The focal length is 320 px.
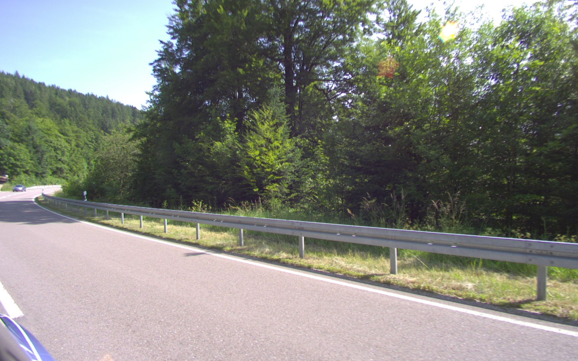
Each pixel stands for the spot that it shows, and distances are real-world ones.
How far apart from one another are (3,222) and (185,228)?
9147mm

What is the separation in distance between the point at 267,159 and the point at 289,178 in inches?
56.7

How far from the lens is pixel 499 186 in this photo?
11.1 metres

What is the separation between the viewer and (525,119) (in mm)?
8724

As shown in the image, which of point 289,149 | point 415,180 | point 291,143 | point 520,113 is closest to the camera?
point 520,113

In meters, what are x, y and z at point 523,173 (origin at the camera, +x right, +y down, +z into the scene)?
(7.25, -0.22, 10.04)

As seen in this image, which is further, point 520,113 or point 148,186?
point 148,186

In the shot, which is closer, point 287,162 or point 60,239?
point 60,239

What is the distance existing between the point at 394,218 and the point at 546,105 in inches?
214

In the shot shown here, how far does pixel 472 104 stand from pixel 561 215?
3971 millimetres

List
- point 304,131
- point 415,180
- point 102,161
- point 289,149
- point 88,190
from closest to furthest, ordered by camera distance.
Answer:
1. point 415,180
2. point 289,149
3. point 304,131
4. point 88,190
5. point 102,161

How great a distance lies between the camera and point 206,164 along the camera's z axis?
19.6 metres

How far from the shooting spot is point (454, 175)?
11.0 meters

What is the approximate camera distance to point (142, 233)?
35.5 feet

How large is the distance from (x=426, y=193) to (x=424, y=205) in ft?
6.74

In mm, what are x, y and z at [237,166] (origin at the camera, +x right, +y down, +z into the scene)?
(-2664, -706, 16233)

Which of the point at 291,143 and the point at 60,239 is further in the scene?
the point at 291,143

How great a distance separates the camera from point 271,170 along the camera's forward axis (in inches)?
560

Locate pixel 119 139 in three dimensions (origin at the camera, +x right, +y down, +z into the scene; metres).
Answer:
(-29.42, -6.93, 54.18)

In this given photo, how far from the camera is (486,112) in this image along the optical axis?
10.1 metres

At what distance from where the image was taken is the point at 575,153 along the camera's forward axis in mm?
8929

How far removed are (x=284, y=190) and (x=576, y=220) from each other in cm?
1028

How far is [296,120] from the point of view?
21561 millimetres
